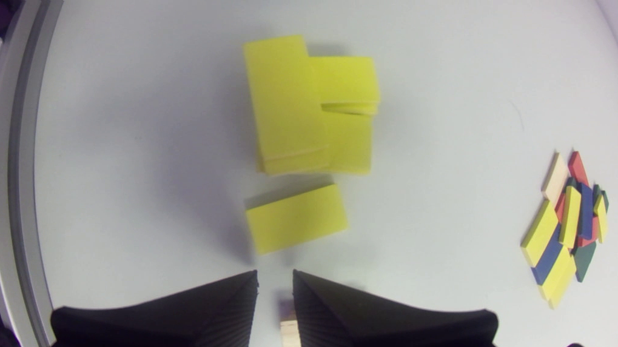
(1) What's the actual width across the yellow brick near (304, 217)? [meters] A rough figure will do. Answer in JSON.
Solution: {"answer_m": 0.02}
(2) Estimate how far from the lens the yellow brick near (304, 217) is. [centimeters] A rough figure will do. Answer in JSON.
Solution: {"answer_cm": 12}
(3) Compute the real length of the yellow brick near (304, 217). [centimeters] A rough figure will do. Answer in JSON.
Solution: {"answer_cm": 4}
